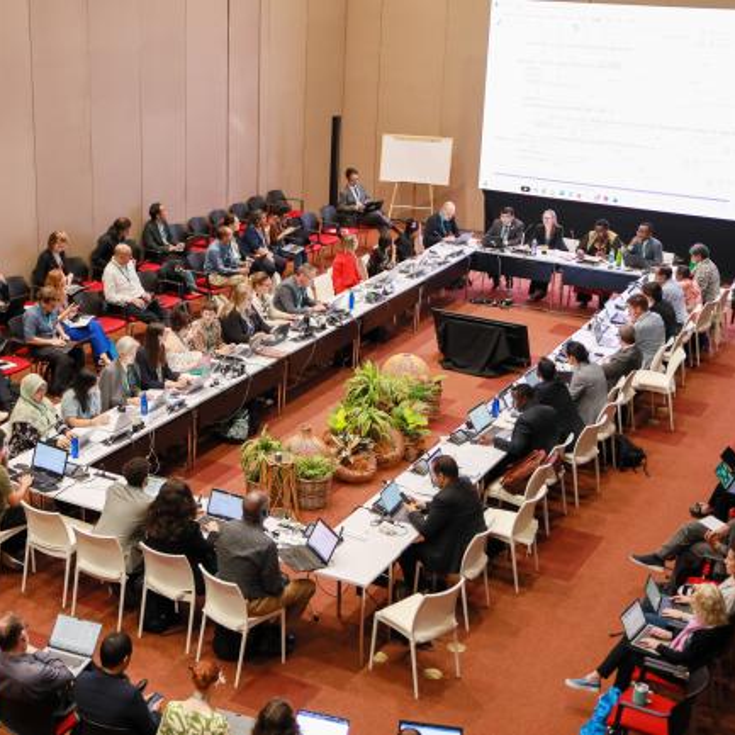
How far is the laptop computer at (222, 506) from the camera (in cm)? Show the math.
Opposite edges: (206, 504), (242, 504)
Real size ≈ 25.8 cm
Size in pixels = 242 − 206 = 36 px
Focal length ≈ 1150 px
Distance = focal length × real size ÷ size in pixels = 1150 × 25.8 ÷ 36 = 824.2 cm
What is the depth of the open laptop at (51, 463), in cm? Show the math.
Opposite edges: (45, 443), (45, 491)
Real size ≈ 35.5 cm
Size in pixels = 491 − 443 = 48 px
Distance = focal length × real size ÷ size in pixels = 1150 × 35.5 ÷ 48 = 850.5 cm
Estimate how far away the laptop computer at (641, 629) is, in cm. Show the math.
Opposite edges: (627, 607), (654, 650)
Real size ≈ 31.4 cm
Size in pixels = √((654 − 627)² + (650 − 607)²) = 51 px
Distance = focal length × real size ÷ size in pixels = 1150 × 31.4 ÷ 51 = 708.0 cm
